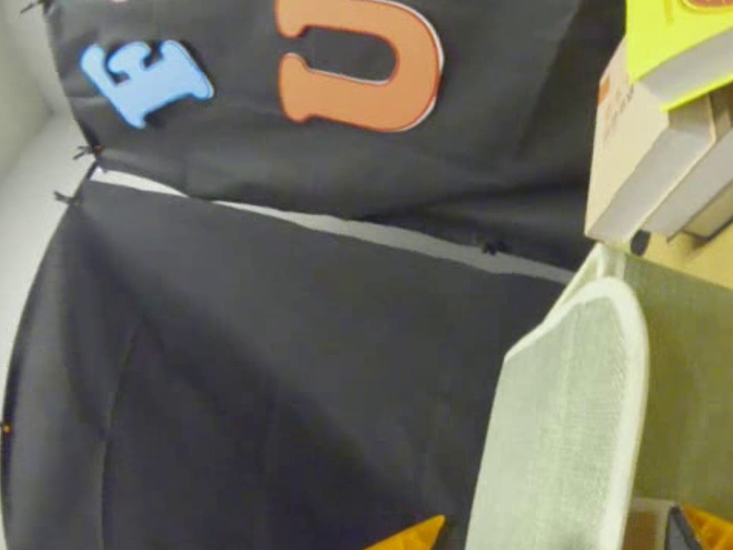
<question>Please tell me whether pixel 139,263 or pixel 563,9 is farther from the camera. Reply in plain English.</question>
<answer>That's pixel 139,263.</answer>
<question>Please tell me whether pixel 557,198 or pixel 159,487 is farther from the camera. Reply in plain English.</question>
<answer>That's pixel 159,487.</answer>
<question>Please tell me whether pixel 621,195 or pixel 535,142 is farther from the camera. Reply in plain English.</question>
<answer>That's pixel 535,142.</answer>
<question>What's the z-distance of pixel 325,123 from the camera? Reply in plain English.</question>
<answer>The depth is 0.898 m.</answer>
